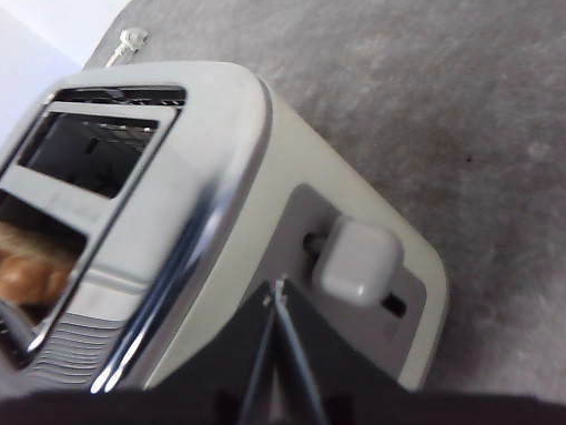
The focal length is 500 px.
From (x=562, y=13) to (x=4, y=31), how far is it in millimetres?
973

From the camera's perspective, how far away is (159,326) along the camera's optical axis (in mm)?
150

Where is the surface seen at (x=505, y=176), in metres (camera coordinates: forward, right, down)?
(0.301, 0.132, -0.021)

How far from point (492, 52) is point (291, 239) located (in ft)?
0.84

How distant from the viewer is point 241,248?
0.531 feet

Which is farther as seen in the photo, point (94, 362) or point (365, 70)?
point (365, 70)

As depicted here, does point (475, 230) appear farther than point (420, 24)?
No

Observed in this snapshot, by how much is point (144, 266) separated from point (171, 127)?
6.0 centimetres

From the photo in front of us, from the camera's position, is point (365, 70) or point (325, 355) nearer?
point (325, 355)

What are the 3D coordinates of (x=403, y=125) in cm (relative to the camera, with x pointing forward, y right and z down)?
(37.0, 8.9, -6.4)

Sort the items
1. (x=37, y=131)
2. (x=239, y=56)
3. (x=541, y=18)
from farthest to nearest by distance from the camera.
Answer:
(x=239, y=56)
(x=541, y=18)
(x=37, y=131)

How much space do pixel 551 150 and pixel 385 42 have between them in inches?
7.42

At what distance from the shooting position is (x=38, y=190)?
248mm

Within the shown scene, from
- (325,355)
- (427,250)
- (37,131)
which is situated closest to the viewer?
(325,355)

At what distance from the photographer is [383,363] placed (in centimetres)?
22.7

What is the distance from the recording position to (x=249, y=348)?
93mm

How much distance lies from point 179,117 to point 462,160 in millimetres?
205

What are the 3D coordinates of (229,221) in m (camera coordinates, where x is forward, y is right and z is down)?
(0.157, -0.017, 0.003)

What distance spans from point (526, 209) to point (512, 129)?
5.8 centimetres

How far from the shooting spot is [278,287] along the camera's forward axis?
0.410ft

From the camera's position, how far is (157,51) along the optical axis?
2.463 ft

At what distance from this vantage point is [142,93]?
230 millimetres

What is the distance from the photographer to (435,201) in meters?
0.32
